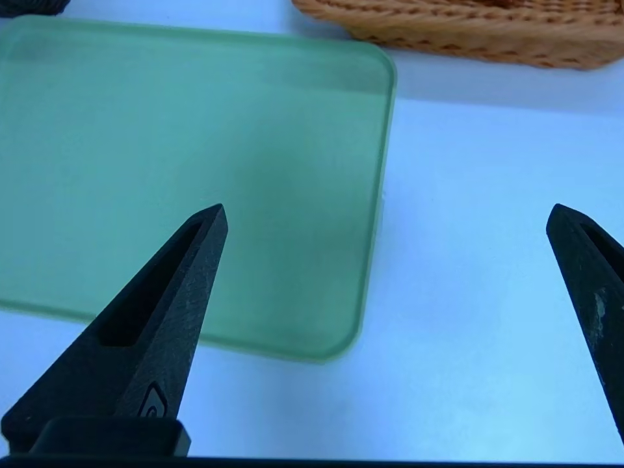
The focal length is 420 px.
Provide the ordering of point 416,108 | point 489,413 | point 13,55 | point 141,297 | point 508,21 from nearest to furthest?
point 141,297
point 508,21
point 489,413
point 416,108
point 13,55

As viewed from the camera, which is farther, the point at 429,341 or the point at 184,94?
the point at 184,94

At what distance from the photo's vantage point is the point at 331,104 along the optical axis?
365 millimetres

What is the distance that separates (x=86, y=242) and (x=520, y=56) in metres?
0.396

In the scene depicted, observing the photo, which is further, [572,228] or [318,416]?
[318,416]

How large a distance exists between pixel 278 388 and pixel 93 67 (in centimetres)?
34.1

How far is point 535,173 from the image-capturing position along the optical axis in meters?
0.325

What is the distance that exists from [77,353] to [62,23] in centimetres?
46.2

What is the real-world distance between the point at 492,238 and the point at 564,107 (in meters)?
0.129

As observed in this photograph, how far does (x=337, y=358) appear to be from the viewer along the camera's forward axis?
0.320 m

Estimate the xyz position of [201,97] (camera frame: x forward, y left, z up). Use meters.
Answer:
(0.388, 0.098, 0.123)

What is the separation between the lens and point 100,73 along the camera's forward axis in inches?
16.22

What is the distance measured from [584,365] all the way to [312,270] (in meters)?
0.214

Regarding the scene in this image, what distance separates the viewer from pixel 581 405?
28.4 cm

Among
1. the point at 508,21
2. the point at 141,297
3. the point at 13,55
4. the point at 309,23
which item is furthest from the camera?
the point at 13,55

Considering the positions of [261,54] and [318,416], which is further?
[261,54]

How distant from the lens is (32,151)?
15.95 inches

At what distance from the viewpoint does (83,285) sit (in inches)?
14.47

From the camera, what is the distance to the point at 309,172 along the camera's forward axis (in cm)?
35.5

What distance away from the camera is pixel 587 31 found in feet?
0.856

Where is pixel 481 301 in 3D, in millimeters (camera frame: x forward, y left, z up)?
(312, -130, -51)

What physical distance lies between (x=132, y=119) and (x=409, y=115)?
9.74 inches

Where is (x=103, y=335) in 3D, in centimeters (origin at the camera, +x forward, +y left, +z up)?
(7.9, 3.7, -1.8)
